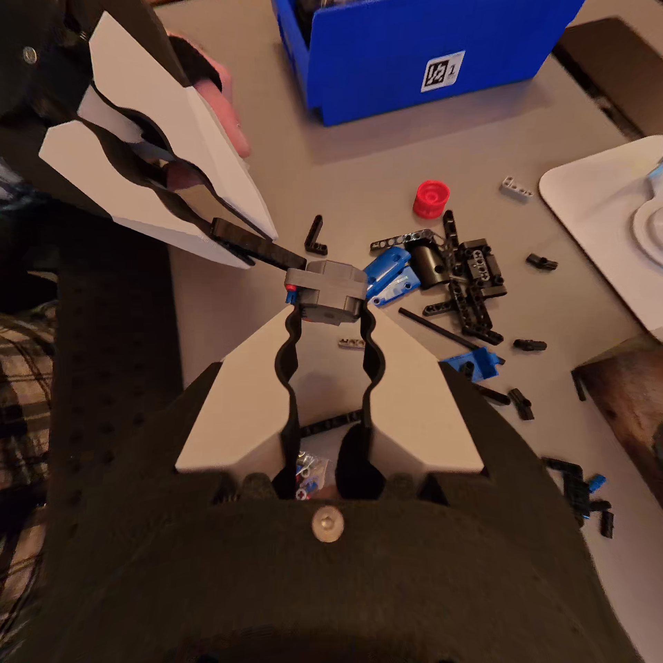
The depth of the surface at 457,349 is 23.8cm.
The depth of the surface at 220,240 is 12.5cm.
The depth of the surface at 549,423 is 21.5cm.
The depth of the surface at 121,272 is 25.5cm.
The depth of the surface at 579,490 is 19.3cm.
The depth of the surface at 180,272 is 27.6cm.
